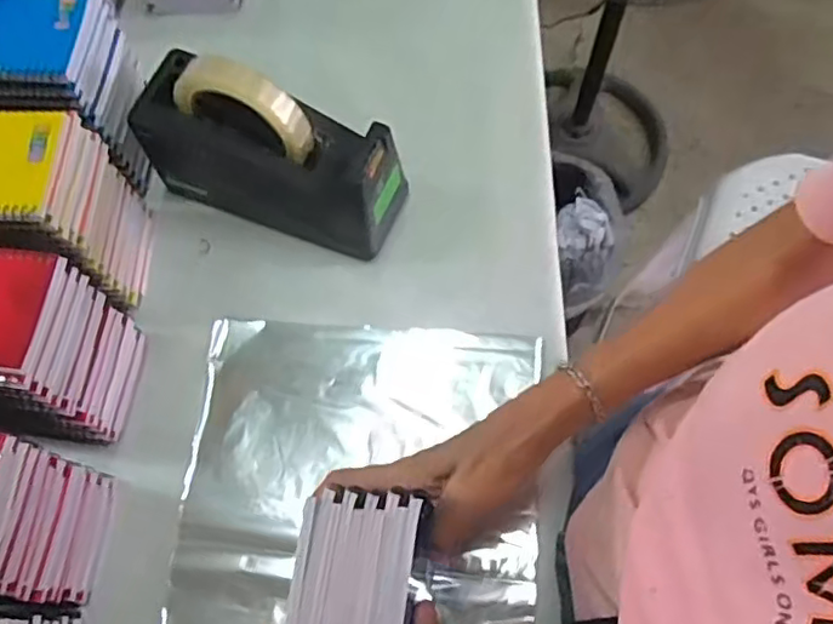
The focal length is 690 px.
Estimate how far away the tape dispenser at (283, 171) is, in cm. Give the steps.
Opposite edges: (135, 101), (401, 210)
True size ≈ 22.3 cm
Size in pixels = √((401 − 135)² + (210 − 101)²) = 287 px
Distance = focal length × true size / size in pixels = 690 × 22.3 / 287 = 53.6 cm
